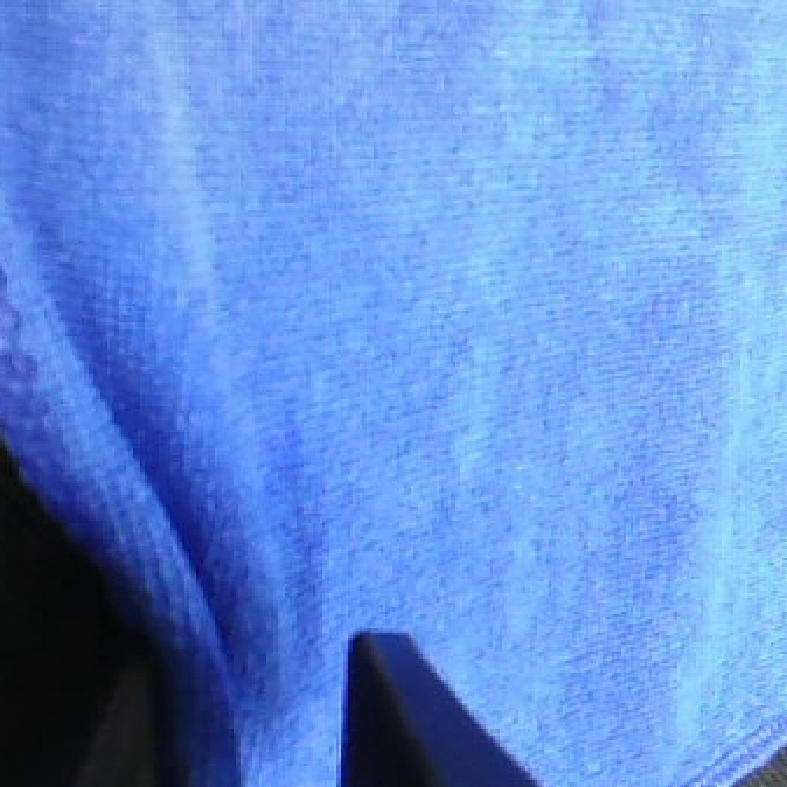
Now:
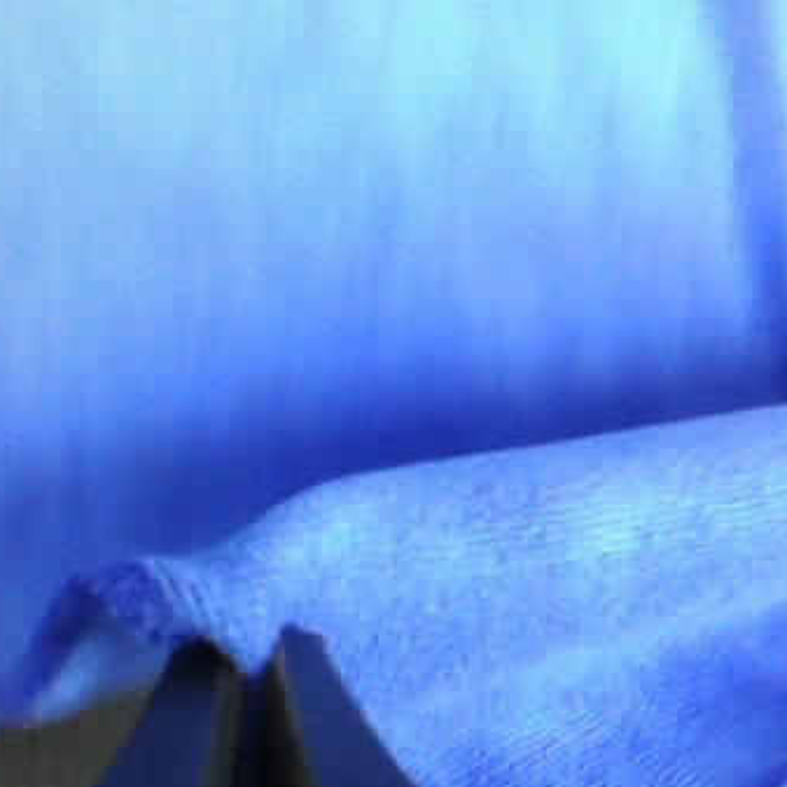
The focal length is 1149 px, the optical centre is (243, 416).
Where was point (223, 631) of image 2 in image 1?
moved
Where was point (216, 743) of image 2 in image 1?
on the gripper
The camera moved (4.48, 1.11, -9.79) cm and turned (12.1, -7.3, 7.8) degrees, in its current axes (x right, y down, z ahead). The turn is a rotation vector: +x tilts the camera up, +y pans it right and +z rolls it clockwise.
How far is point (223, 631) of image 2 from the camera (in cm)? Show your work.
In image 1: it moved, so can't triangulate
Estimated depth ≈ 11.3 cm
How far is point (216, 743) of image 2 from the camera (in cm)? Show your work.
In image 1: it moves with the camera, so can't triangulate
Estimated depth ≈ 9.3 cm
